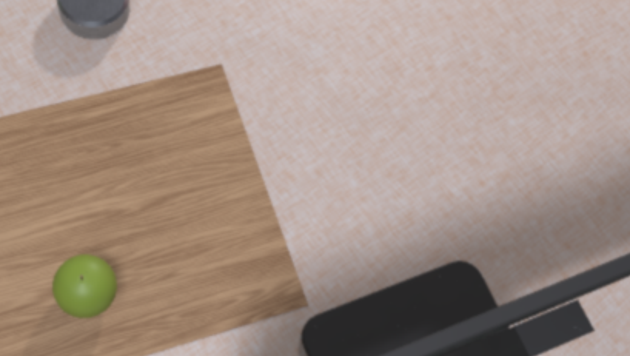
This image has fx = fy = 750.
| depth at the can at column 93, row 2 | 87 centimeters |
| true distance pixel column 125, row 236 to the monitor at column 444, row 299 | 36 centimeters |
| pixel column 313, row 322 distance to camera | 80 centimeters |
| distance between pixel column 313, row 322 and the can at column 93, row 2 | 45 centimeters |
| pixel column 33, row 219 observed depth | 79 centimeters |
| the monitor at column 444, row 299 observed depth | 84 centimeters |
